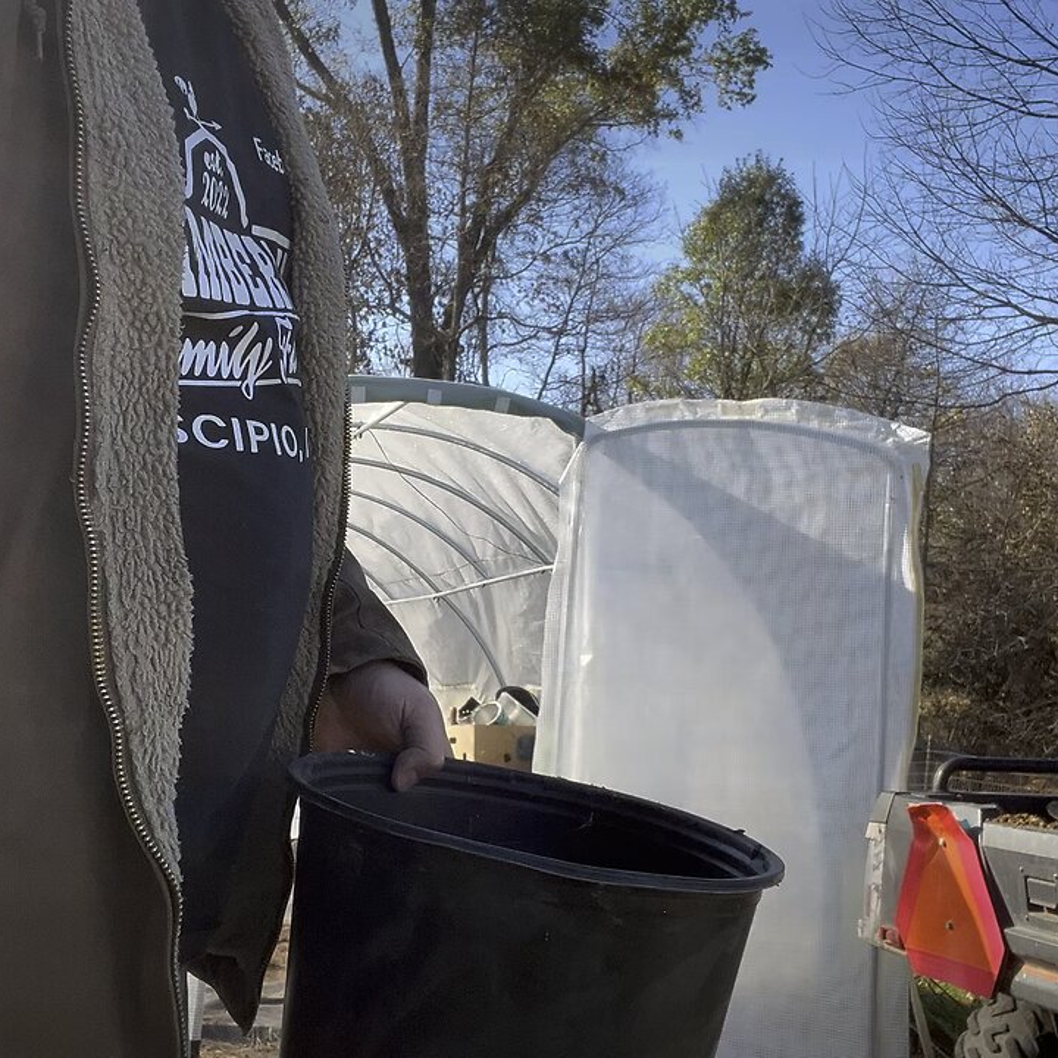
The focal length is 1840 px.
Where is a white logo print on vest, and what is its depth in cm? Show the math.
Pixel: (232, 269)
Edges: (187, 81), (250, 397)
Size in pixels = √((250 - 187)² + (397 - 81)²) = 322 px
Real size ≈ 17.5 cm
Depth = focal length · real size / size in pixels = 1840 · 17.5 / 322 = 100.0 cm
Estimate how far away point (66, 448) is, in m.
0.83
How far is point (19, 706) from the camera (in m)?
0.82
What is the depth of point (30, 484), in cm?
83.1
